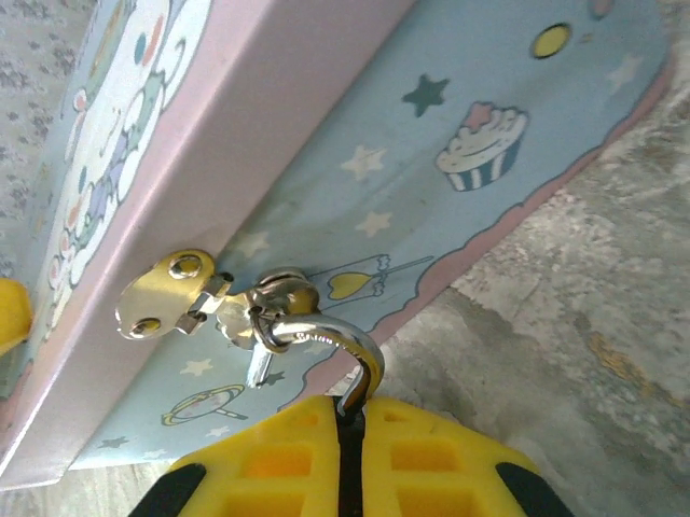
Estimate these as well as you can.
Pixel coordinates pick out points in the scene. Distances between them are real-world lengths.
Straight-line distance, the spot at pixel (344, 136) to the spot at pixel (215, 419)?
3.6 in
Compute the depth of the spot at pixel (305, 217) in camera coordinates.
2.8 in
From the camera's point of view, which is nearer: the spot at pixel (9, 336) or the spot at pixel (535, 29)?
the spot at pixel (535, 29)
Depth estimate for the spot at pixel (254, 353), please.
3.5 in
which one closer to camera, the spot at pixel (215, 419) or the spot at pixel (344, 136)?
the spot at pixel (344, 136)
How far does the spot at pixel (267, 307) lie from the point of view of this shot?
3.1 in
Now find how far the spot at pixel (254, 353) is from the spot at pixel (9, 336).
2.4 in
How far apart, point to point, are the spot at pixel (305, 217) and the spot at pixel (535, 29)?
1.7 in
